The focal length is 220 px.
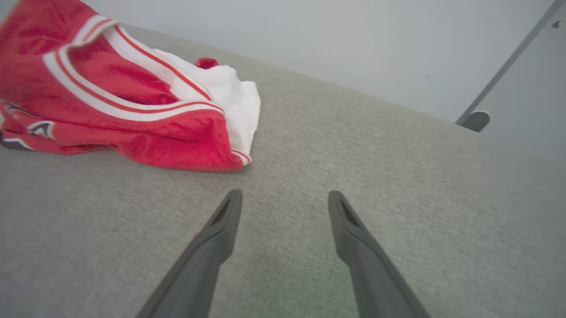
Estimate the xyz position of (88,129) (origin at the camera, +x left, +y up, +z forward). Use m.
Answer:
(0.147, 0.022, 0.163)

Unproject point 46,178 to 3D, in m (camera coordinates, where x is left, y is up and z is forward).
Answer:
(0.196, -0.017, 0.174)

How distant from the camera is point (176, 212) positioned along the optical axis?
0.529 ft

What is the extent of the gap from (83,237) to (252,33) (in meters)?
0.495

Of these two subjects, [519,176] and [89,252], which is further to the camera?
[519,176]

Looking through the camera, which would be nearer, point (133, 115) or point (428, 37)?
point (133, 115)

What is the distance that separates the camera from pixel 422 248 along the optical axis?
0.155 metres

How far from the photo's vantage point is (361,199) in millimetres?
177

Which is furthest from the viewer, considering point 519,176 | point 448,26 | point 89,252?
point 448,26

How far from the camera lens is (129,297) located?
5.09 inches

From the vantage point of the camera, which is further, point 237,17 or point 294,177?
point 237,17

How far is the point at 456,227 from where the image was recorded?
0.168 m

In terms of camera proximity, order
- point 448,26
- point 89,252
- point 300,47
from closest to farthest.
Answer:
1. point 89,252
2. point 448,26
3. point 300,47

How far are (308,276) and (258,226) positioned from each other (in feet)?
0.152

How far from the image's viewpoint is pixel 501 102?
451mm

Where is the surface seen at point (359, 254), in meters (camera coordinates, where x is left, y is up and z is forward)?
(-0.026, -0.032, 0.073)

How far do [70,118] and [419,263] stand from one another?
27.5 cm

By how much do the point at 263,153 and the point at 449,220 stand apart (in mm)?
161

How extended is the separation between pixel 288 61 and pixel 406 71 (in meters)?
0.251

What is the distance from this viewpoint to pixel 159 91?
18.8 cm

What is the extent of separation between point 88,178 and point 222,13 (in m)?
0.473

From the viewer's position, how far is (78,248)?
144 mm

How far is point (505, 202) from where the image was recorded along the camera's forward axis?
0.614ft
